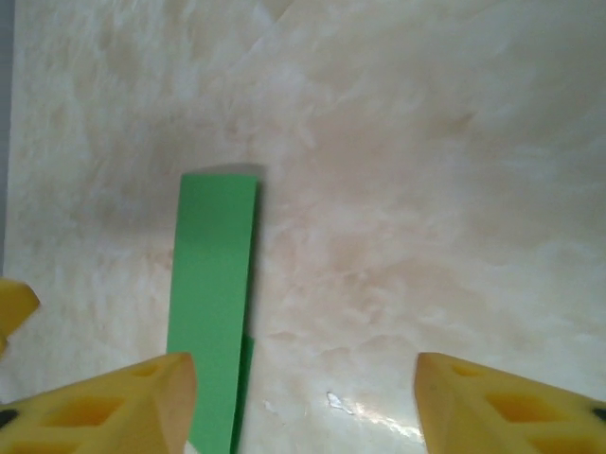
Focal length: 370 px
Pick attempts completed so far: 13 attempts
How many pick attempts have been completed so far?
13 attempts have been completed so far.
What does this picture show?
A wrist-camera view looks down at a long green strip-like object on a beige, marbled surface, with yellow gripper fingers at the edges.
What distance separates the spot at pixel (26,262) from the camera (inches)?
21.2 inches from the camera.
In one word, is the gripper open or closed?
Open
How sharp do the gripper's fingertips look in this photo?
Blurry, out of focus
